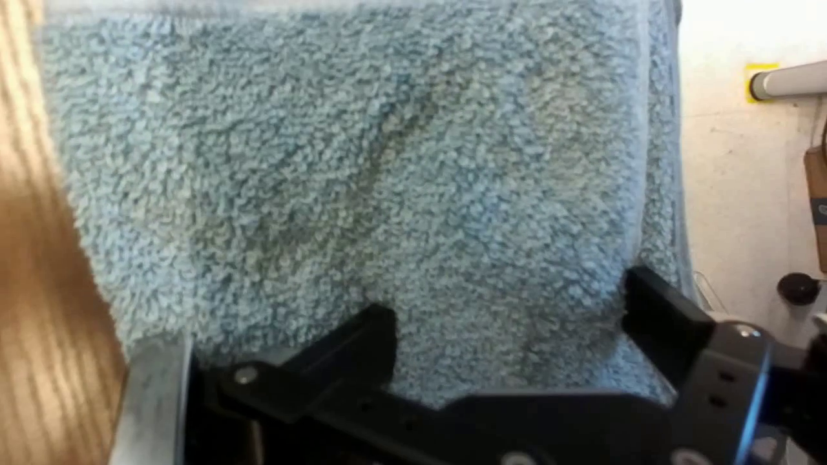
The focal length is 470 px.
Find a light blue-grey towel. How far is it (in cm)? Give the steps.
Pixel: (387, 149)
Endpoints: (72, 202), (680, 202)
Apparent span = 680 - 72 = 608 px
Actual span ≈ 17.4 cm
Depth = focal length × actual span / apparent span = 470 × 17.4 / 608 = 13.5 cm
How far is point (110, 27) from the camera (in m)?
0.117
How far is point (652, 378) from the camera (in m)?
0.160
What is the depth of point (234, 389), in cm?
9.4
